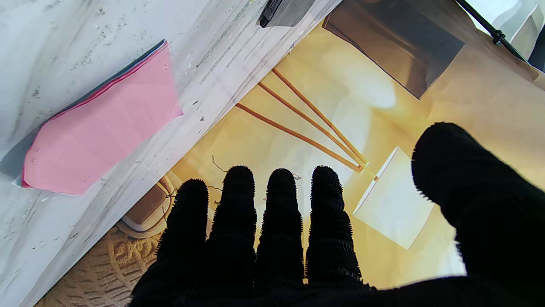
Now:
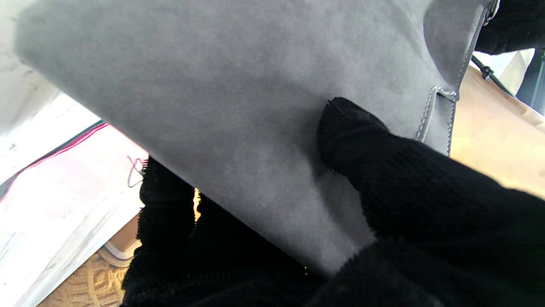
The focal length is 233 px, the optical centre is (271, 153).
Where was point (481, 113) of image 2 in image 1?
[492, 79]
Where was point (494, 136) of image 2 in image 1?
[505, 103]
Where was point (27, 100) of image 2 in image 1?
[48, 41]
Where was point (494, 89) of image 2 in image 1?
[505, 54]
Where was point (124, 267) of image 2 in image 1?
[142, 239]
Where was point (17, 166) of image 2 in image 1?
[40, 117]
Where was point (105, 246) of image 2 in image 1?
[123, 220]
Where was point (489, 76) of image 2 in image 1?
[500, 41]
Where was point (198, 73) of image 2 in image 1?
out of view
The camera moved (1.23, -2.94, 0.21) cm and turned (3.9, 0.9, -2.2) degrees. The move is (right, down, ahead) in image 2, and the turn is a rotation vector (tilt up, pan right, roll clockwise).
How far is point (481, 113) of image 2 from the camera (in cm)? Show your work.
Match in image 1: (492, 79)
Lens distortion: small
Without the rotation = (492, 79) rotated by (-3.9, -0.9, 2.2) degrees = (484, 105)
Parallax in y = 105 - 113 = -8 px, too small to triangulate
Depth: about 83.1 cm
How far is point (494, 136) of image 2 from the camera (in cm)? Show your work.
Match in image 1: (505, 103)
Lens distortion: small
Without the rotation = (505, 103) rotated by (-3.9, -0.9, 2.2) degrees = (497, 129)
Parallax in y = 129 - 136 = -7 px, too small to triangulate
Depth: about 80.9 cm
